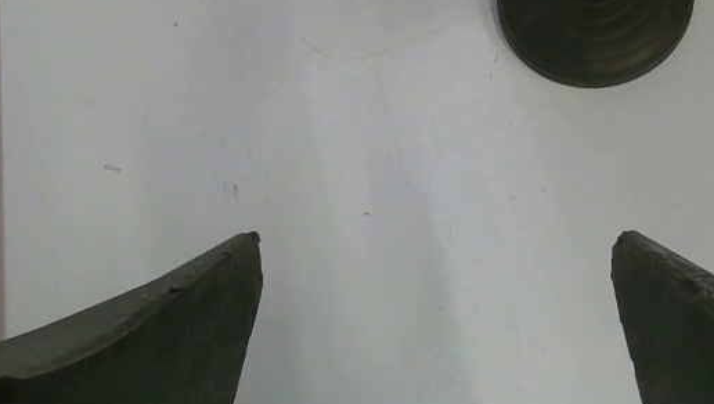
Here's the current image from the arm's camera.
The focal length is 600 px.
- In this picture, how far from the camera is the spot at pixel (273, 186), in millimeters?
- 375 millimeters
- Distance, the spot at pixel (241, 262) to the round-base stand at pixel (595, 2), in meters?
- 0.258 meters
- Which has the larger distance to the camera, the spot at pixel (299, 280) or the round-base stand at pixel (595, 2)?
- The spot at pixel (299, 280)
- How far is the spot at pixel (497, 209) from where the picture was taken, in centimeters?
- 32.6 centimeters
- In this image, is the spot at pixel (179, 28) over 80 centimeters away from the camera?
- No
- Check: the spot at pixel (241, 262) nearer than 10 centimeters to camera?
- No
